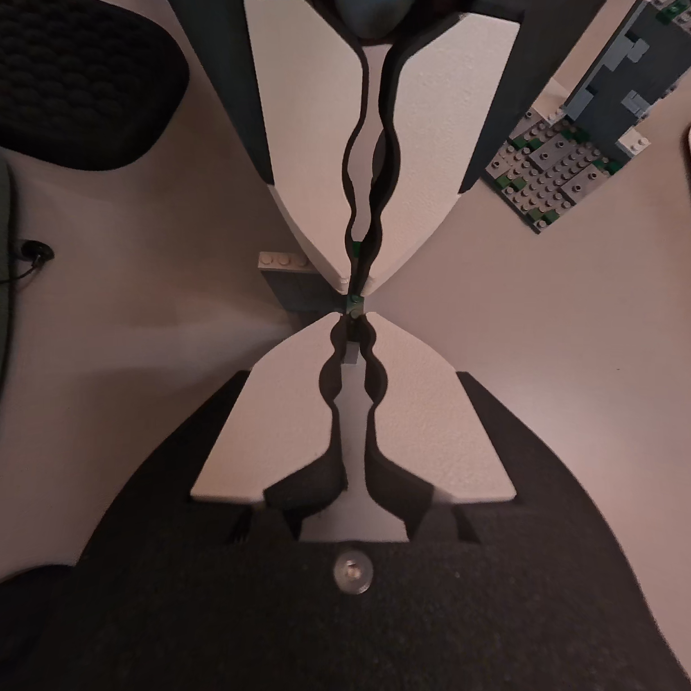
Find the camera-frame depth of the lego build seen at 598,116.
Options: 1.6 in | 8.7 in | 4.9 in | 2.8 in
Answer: 8.7 in
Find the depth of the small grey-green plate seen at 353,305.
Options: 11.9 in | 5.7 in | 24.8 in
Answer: 5.7 in
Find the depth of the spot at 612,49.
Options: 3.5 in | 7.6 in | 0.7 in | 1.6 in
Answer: 7.6 in
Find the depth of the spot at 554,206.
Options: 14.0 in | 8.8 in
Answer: 8.8 in
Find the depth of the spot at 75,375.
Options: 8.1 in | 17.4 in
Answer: 8.1 in
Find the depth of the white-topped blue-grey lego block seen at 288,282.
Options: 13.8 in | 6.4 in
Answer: 6.4 in
